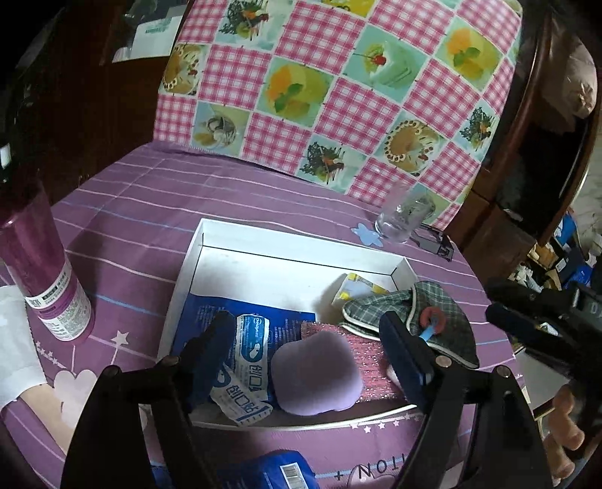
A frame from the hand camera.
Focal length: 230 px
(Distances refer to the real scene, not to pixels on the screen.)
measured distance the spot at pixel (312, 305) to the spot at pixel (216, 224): 134 millimetres
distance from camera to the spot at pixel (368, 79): 306 millimetres
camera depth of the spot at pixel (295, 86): 336 millimetres
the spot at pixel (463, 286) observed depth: 379 millimetres
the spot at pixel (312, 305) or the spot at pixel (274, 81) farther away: the spot at pixel (274, 81)
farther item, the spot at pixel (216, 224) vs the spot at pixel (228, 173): the spot at pixel (228, 173)
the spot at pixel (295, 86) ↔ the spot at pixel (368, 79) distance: 131 millimetres
